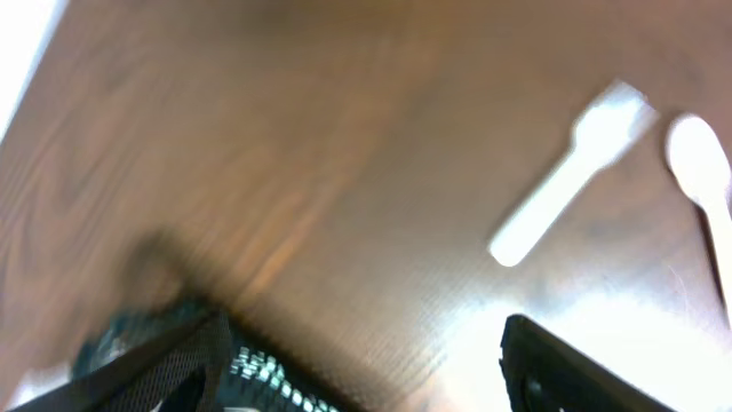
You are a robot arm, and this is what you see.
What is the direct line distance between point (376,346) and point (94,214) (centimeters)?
33 cm
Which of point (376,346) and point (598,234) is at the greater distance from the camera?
point (376,346)
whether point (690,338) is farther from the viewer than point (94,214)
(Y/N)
N
